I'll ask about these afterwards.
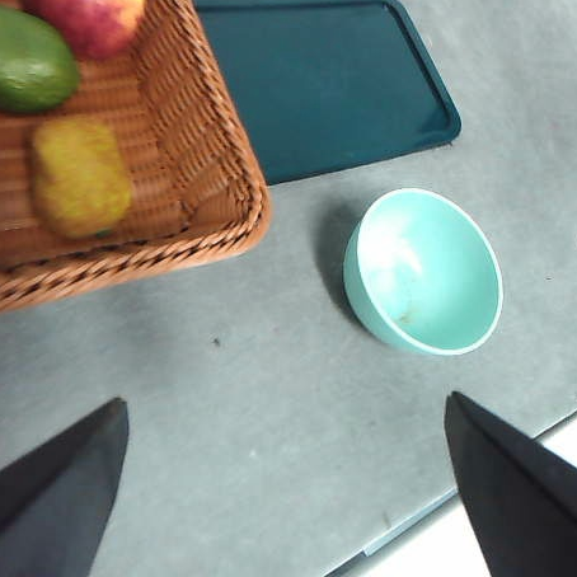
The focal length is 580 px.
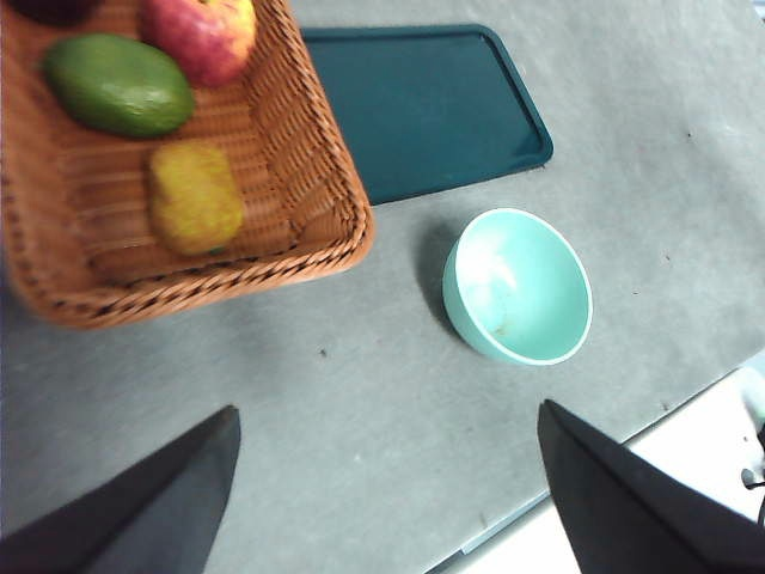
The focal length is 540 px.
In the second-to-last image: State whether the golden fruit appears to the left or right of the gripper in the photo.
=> left
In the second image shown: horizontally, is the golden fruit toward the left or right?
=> left
